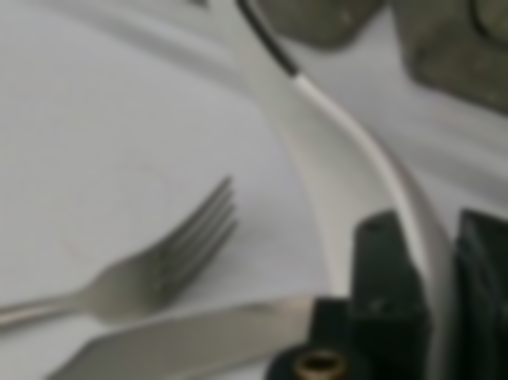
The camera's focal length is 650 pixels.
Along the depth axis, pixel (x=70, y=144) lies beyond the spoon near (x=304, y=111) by 140mm.
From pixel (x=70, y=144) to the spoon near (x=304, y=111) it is 159mm.
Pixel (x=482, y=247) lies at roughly 85mm from the camera.
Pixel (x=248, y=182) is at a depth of 216mm.
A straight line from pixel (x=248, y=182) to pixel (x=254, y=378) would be 68mm long.
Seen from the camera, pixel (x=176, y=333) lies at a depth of 188mm.
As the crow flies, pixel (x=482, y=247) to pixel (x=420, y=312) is 20mm.
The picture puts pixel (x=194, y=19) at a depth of 279mm.
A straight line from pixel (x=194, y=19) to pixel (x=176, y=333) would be 145mm long.
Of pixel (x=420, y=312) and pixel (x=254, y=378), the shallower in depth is pixel (x=420, y=312).
